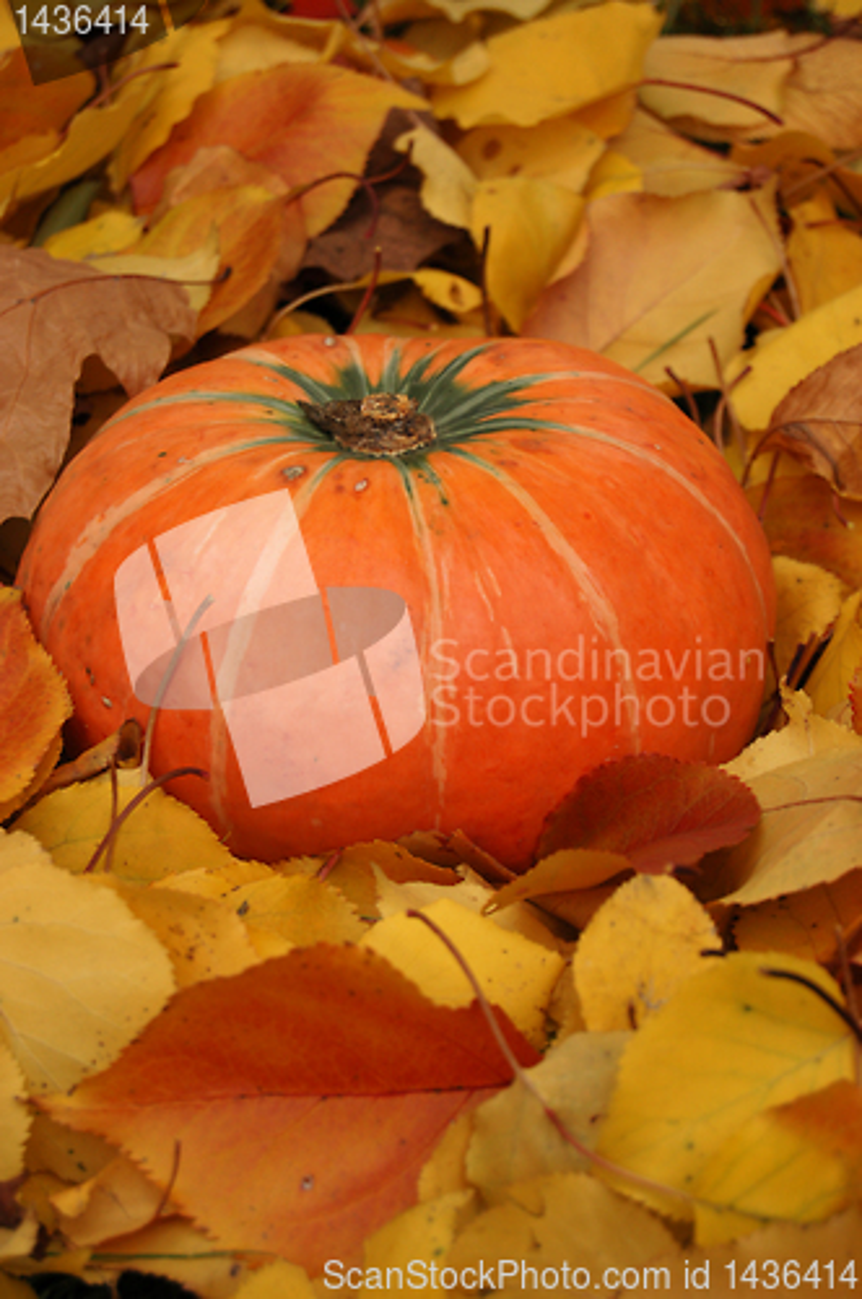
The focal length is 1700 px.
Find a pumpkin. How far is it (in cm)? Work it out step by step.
Pixel: (403, 585)
Opposite edges: (19, 580), (772, 591)
Size in the image = √((772 − 19)² + (591 − 580)²) = 753 px
Actual size ≈ 16.8 cm
Distance = focal length × actual size / size in the image = 1700 × 16.8 / 753 = 37.9 cm
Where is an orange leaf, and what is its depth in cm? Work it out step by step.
Pixel: (297, 1097)
Opposite edges: (58, 1118), (536, 1056)
Size in the image = √((536 − 58)² + (1118 − 1056)²) = 482 px
Actual size ≈ 8.7 cm
Distance = focal length × actual size / size in the image = 1700 × 8.7 / 482 = 30.7 cm
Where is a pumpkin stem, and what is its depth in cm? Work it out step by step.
Pixel: (375, 424)
Opposite edges: (305, 414), (434, 432)
Size in the image = √((434 − 305)² + (432 − 414)²) = 130 px
Actual size ≈ 3.2 cm
Distance = focal length × actual size / size in the image = 1700 × 3.2 / 130 = 41.8 cm
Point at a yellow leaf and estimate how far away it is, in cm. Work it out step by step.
Pixel: (665, 281)
Opposite edges: (530, 333), (777, 232)
Size in the image = √((777 − 530)² + (333 − 232)²) = 267 px
Actual size ≈ 8.0 cm
Distance = focal length × actual size / size in the image = 1700 × 8.0 / 267 = 50.9 cm
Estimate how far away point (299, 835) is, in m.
0.376
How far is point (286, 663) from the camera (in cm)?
36.4
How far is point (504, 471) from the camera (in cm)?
39.1
